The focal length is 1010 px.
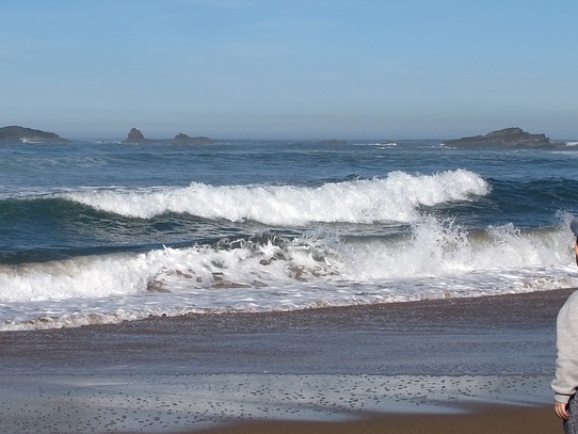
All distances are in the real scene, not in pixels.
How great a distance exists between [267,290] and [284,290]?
21cm

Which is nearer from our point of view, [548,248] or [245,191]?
[548,248]

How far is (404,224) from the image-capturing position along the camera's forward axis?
20.4m

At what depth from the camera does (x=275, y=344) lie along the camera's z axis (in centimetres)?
890

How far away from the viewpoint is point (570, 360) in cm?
403

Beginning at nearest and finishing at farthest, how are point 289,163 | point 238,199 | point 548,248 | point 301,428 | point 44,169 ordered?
point 301,428 < point 548,248 < point 238,199 < point 44,169 < point 289,163

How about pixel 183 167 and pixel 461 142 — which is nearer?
pixel 183 167

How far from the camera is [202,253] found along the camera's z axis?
14.0 metres

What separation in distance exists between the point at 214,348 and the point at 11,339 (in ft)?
6.39

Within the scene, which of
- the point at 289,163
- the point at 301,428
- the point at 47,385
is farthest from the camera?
the point at 289,163

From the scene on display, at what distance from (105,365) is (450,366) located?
2673 millimetres

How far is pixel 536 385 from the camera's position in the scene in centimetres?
702

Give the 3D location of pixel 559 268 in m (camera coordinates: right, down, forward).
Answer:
(4.01, 0.76, 15.42)

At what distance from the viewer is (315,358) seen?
26.9ft

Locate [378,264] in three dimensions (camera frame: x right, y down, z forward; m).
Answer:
(1.29, 0.70, 14.95)

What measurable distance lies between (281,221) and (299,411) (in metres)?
15.8

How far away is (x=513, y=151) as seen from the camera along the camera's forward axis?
62601 millimetres

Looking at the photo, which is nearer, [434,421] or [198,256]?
[434,421]

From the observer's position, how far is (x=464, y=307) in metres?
11.5

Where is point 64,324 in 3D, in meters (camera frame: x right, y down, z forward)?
(-2.25, 1.08, 9.98)

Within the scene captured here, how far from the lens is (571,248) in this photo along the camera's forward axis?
16874mm

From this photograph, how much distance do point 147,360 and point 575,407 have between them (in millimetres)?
4593

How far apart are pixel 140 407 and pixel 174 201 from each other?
51.5 ft
